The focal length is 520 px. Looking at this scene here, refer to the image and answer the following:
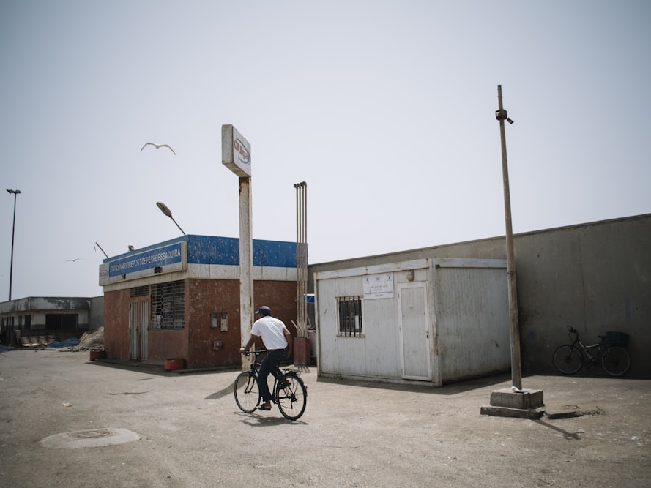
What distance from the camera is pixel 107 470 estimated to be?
239 inches

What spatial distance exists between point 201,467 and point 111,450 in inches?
67.0

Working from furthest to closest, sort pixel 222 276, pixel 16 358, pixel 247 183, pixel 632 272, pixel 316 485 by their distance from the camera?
pixel 16 358
pixel 222 276
pixel 247 183
pixel 632 272
pixel 316 485

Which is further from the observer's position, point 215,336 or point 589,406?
point 215,336

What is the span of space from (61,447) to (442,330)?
27.0ft

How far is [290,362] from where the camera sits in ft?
65.0

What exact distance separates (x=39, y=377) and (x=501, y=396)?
49.3 ft

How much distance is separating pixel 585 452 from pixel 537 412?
2046mm

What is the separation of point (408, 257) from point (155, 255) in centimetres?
1007

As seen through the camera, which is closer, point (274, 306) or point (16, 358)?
point (274, 306)

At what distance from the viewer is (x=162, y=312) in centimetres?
2097

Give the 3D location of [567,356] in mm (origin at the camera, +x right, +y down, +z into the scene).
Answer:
(6408, 2992, 13789)

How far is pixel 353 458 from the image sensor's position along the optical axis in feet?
20.8

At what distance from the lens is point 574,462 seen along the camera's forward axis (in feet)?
19.3

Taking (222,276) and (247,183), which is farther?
(222,276)

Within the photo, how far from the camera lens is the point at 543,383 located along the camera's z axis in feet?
40.2

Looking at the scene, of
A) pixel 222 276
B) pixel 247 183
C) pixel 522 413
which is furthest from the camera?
pixel 222 276

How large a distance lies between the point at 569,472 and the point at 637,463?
2.81ft

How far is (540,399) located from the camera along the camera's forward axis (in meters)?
8.93

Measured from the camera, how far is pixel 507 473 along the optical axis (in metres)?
5.55

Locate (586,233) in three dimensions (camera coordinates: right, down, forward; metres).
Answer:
(7.01, -0.27, 13.94)

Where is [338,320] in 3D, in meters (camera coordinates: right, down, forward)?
(0.37, 2.18, 14.85)

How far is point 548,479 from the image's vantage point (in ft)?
17.5
